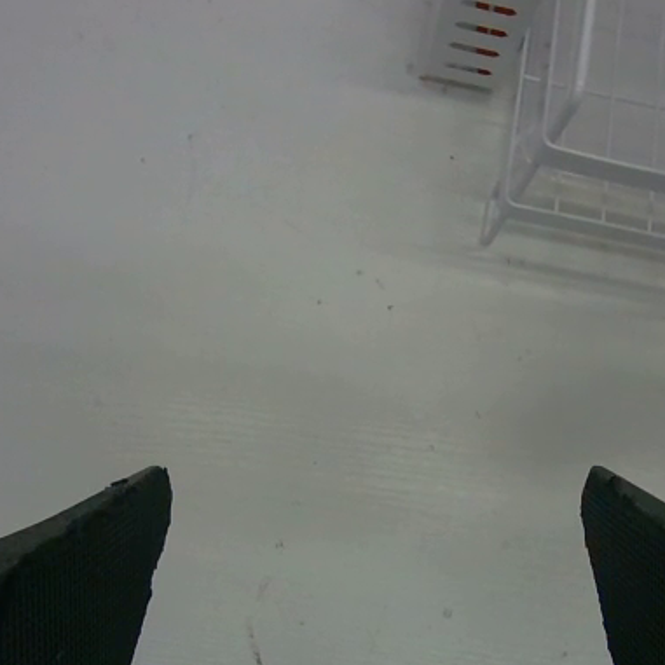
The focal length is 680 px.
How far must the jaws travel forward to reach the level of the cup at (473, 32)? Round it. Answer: Approximately 12in.
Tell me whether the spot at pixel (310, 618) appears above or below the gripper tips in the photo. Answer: Below.
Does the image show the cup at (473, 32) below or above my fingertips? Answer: Above.
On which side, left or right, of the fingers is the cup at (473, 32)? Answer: Right.
